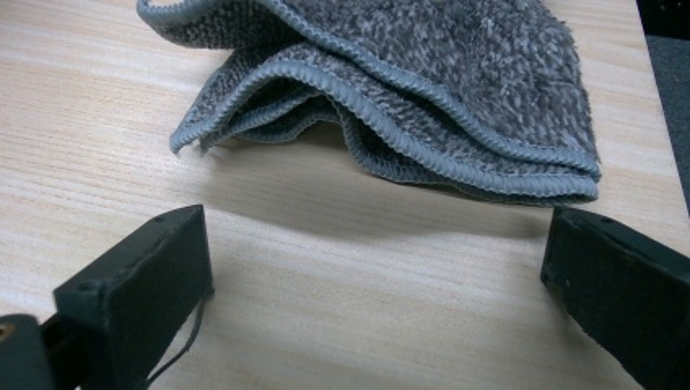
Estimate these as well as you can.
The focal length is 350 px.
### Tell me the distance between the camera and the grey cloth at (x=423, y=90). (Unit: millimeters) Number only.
88

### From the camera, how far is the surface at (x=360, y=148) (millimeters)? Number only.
102

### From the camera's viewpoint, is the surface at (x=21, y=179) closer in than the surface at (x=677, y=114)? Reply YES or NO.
YES

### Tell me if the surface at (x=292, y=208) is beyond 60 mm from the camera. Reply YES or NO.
YES

